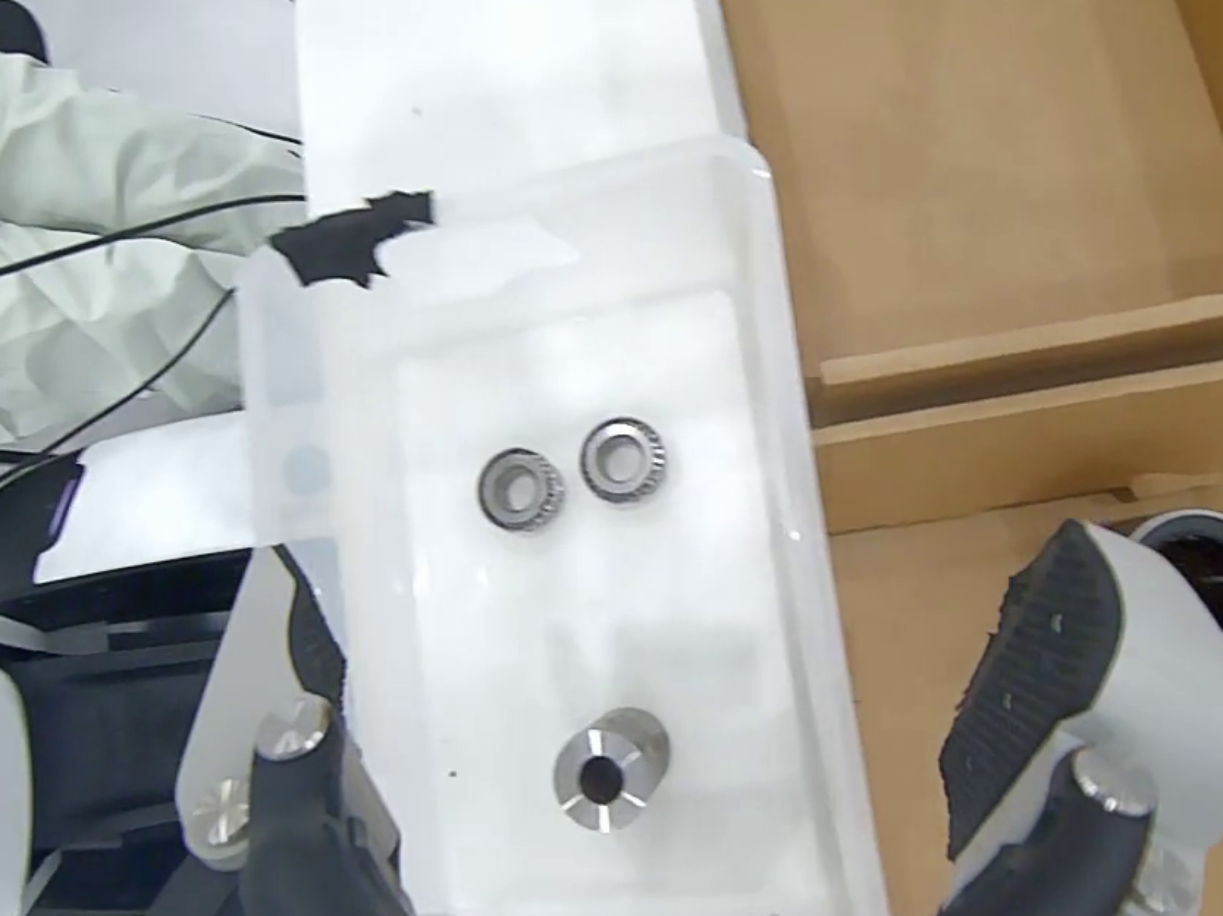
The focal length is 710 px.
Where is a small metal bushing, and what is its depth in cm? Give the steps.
Pixel: (623, 458)
Edge pixels: (580, 460), (665, 460)
Apparent span = 665 - 580 = 85 px
Real span ≈ 3.8 cm
Depth = focal length × real span / apparent span = 710 × 3.8 / 85 = 31.7 cm
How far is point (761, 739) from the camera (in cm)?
30.0
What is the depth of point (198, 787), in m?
0.083
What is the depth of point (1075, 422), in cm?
23.5
